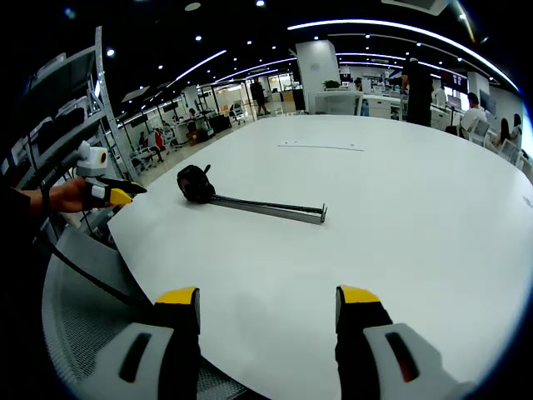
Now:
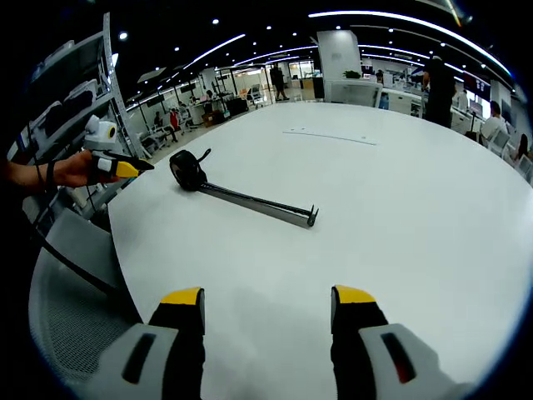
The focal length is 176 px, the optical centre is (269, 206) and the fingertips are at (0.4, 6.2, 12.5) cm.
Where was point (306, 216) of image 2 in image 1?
[318, 215]
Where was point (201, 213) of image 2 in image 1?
[210, 223]
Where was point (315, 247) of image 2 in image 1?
[324, 245]
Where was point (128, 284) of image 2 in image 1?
[146, 298]
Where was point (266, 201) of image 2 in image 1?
[277, 205]
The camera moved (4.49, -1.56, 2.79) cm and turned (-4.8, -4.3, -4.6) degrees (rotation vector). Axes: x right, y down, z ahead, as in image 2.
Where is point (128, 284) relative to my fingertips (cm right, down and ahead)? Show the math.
Same point in image 1: (146, 298)
Lens distortion: too large to triangulate
Depth ≈ 19.9 cm
Right of the camera ≈ -23.2 cm
Down from the camera ≈ 12.9 cm
From the fingertips = (right, down, depth) - fingertips = (-23.2, 12.9, 19.9) - (0.4, 6.2, 12.5) = (-23.6, 6.7, 7.4) cm
Between the fingers? no
